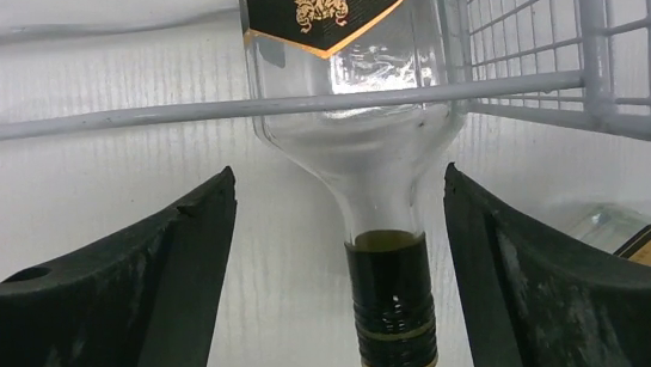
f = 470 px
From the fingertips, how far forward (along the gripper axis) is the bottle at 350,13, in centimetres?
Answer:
Roughly 2.6 cm.
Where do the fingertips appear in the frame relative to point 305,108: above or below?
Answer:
Below.
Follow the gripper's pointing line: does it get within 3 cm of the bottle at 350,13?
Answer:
No.
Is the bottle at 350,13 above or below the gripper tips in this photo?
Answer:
Above.
